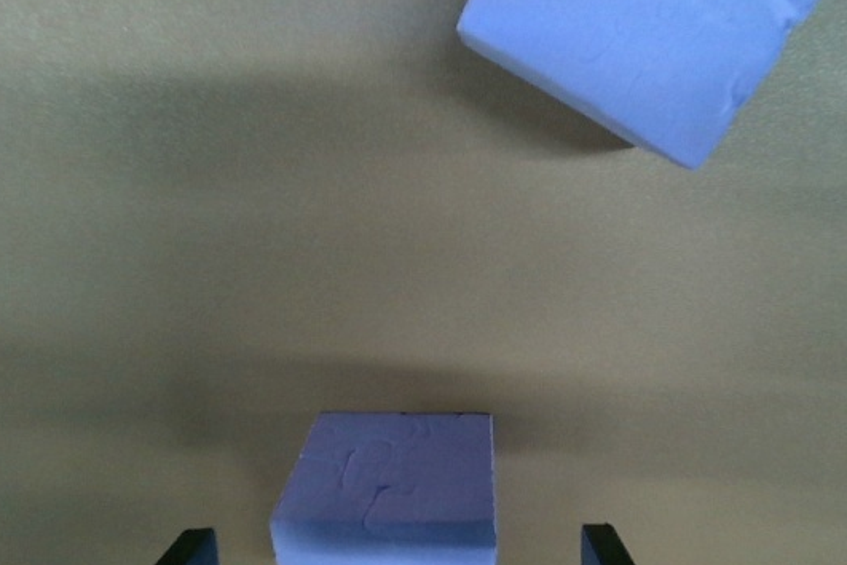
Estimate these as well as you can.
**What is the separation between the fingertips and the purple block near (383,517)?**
About 0.6 cm

